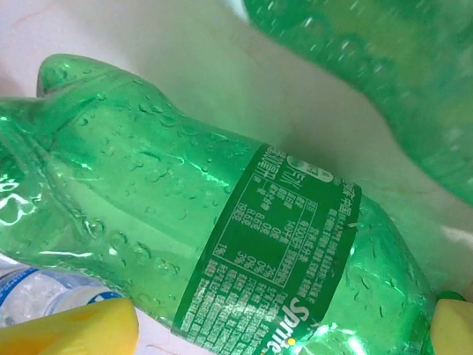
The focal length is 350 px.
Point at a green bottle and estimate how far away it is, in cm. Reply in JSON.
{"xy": [220, 246], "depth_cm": 7.9}
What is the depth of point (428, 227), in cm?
11.4
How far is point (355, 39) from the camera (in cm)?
9.7
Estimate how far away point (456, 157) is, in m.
0.101
